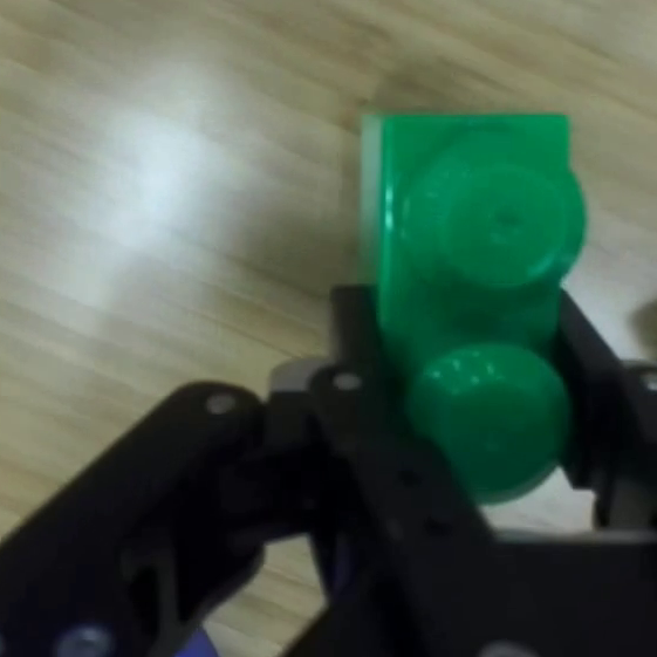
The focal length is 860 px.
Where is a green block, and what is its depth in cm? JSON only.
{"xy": [488, 165], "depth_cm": 13.0}
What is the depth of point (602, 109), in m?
0.20
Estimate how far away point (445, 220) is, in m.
0.13
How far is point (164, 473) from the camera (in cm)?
10.4
